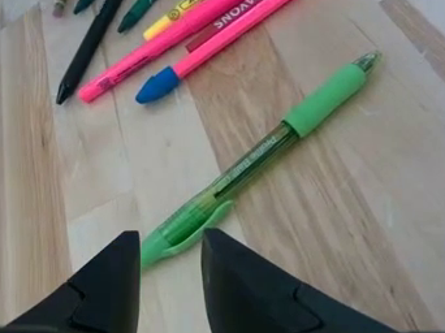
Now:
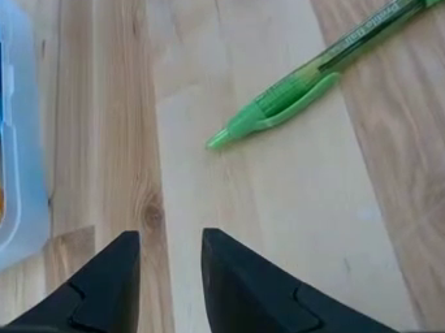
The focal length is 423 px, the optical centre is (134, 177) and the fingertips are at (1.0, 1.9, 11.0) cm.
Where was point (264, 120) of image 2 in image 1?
[169, 248]
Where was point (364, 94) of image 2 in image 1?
[258, 220]
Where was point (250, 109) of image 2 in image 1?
[156, 238]
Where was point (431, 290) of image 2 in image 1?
out of view
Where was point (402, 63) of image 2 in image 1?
[287, 189]
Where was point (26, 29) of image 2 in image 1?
out of view
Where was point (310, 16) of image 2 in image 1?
[203, 138]
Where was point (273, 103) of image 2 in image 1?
[176, 231]
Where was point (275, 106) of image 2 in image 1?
[177, 234]
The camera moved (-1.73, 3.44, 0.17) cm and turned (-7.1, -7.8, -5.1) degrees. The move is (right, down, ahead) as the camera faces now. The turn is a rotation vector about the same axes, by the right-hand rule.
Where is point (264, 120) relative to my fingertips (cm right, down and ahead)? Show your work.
Match in image 1: (169, 248)
Lens distortion: small
Without the rotation = (169, 248) rotated by (7.1, 7.8, 5.1) degrees = (223, 201)
Disparity in y = 201 - 120 = 81 px
Pixels from centre = 201 - 177 = 24 px
Depth = (focal length * move down - pixels from centre * move ahead) / disparity = (423 * 3.44 - 24 * 0.17) / 81 = (1455.12 - 4.08) / 81 = 1451.04 / 81 = 17.9 cm
Right of the camera = (x - centre x) * depth / focal length = (264 - 134) * 17.9 / 423 = 5.5 cm
Down from the camera = (y - centre y) * depth / focal length = (120 - 177) * 17.9 / 423 = -2.4 cm
Offset = (right, down, depth) - fingertips = (5.5, -2.4, 17.9) - (1.0, 1.9, 11.0) = (4.5, -4.3, 6.9) cm
Is that point where the fingertips would close? no
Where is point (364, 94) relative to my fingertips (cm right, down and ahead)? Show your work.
Match in image 1: (258, 220)
Lens distortion: small
Without the rotation = (258, 220) rotated by (7.1, 7.8, 5.1) degrees = (320, 182)
Disparity in y = 182 - 94 = 88 px
Pixels from centre = 182 - 177 = 5 px
Depth = (focal length * move down - pixels from centre * move ahead) / disparity = (423 * 3.44 - 5 * 0.17) / 88 = (1455.12 - 0.85) / 88 = 1454.27 / 88 = 16.5 cm
Right of the camera = (x - centre x) * depth / focal length = (364 - 134) * 16.5 / 423 = 9.0 cm
Down from the camera = (y - centre y) * depth / focal length = (94 - 177) * 16.5 / 423 = -3.2 cm
Offset = (right, down, depth) - fingertips = (9.0, -3.2, 16.5) - (1.0, 1.9, 11.0) = (8.0, -5.1, 5.5) cm
Is that point where the fingertips would close? no
